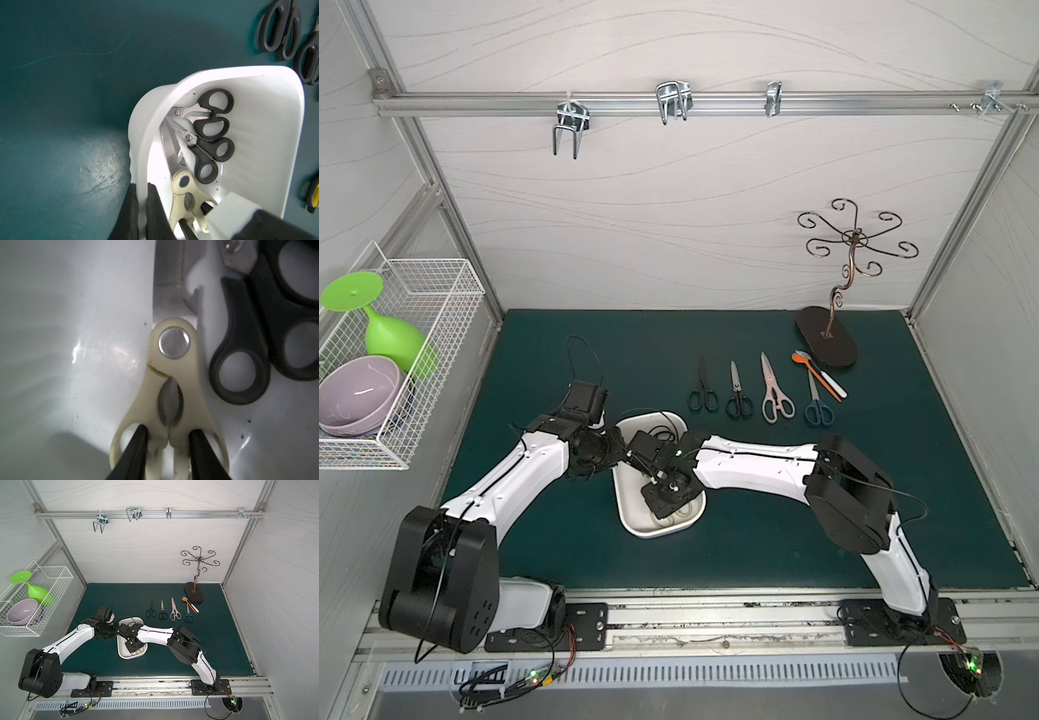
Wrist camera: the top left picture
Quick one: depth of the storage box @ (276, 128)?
It's about 13.5 centimeters away.
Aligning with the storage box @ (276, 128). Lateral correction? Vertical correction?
13.5 centimeters right and 1.7 centimeters up, roughly.
